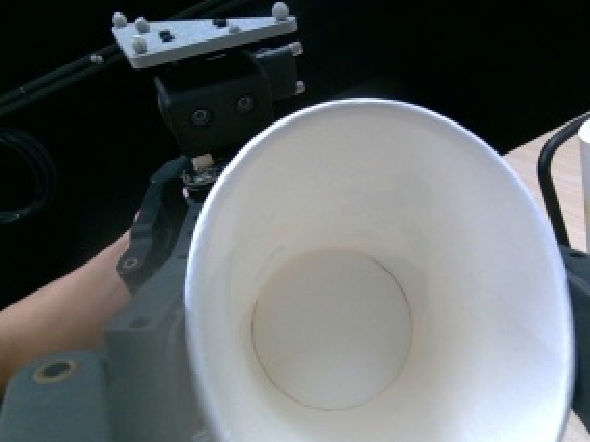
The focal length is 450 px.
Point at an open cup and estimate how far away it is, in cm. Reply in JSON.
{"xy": [333, 326], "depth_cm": 13.3}
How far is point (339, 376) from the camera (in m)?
0.13
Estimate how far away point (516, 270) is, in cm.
9.0
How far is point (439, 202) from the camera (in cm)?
9.8
